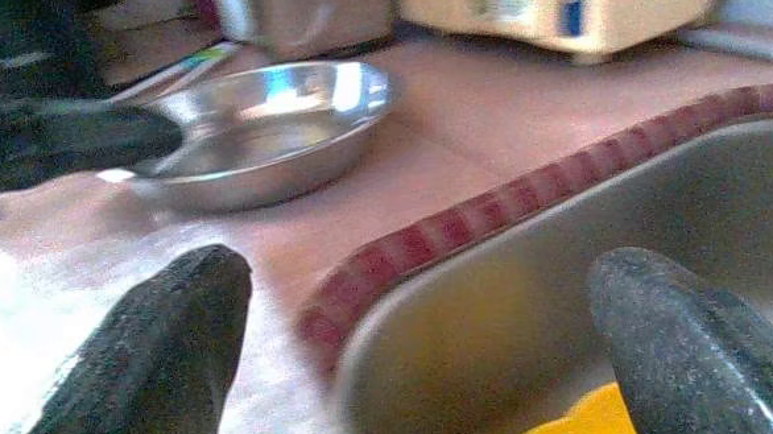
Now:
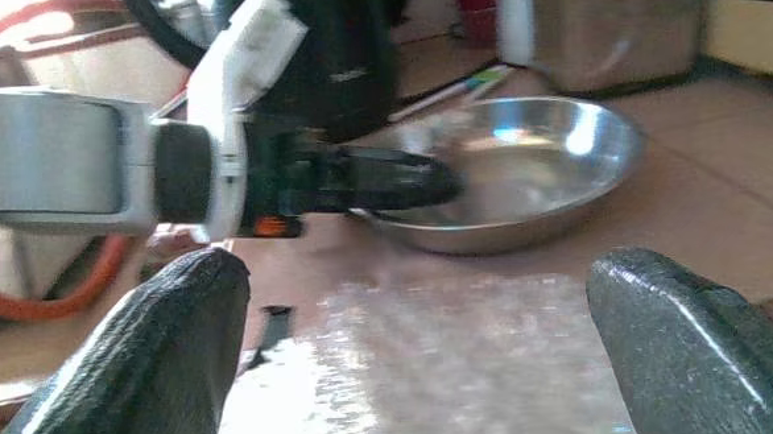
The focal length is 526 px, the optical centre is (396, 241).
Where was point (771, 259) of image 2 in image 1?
[435, 184]
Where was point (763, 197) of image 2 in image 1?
[437, 134]
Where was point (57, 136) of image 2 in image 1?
out of view
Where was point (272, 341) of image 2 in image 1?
out of view
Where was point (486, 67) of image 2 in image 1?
[209, 46]
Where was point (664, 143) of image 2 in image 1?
hidden
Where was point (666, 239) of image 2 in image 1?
[353, 182]
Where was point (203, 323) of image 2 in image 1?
on the gripper
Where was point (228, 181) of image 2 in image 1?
out of view
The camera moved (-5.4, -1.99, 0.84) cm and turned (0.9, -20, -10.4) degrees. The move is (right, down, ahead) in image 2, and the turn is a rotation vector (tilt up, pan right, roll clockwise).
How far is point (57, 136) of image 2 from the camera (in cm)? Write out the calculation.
Same point in image 1: out of view, so can't triangulate
Depth by eye ≈ 20.7 cm
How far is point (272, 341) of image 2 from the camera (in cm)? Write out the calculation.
Same point in image 1: out of view, so can't triangulate
Depth by eye ≈ 23.5 cm
